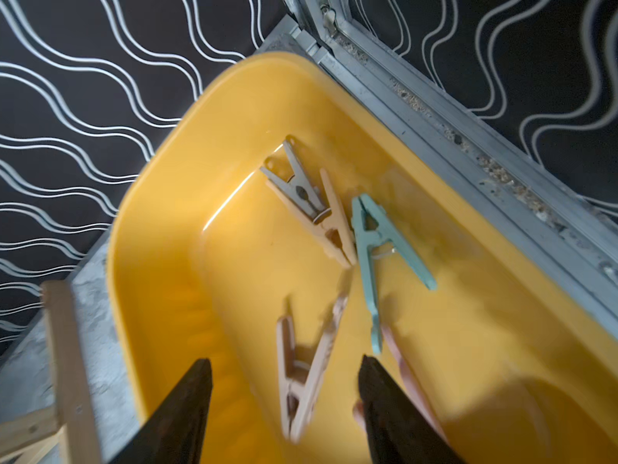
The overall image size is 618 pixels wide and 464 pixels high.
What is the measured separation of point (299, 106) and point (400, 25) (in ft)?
0.33

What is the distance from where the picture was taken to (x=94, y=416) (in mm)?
224

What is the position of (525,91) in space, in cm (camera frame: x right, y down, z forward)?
(11.1, -6.8, 14.2)

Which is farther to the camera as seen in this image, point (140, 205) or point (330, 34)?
point (330, 34)

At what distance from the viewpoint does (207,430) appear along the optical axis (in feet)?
0.27

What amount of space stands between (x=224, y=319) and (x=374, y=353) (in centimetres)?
10.1

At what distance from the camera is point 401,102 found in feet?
0.68

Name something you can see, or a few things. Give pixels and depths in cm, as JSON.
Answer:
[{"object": "mint", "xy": [374, 236], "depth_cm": 13.9}, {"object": "blurred pale clothespin", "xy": [319, 364], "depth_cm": 14.2}, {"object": "yellow bin", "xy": [153, 225], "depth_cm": 17.1}]

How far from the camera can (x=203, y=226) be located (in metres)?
0.20

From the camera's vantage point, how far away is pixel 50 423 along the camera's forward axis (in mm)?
207

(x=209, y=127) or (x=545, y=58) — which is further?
(x=209, y=127)

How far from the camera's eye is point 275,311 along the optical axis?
0.16 metres

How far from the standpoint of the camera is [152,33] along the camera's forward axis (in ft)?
0.65

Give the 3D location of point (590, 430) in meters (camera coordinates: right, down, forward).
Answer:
(0.108, 0.071, 0.110)

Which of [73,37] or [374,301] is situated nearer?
[374,301]

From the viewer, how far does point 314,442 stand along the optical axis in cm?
14.6

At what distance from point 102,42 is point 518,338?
312 millimetres

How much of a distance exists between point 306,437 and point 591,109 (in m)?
0.20
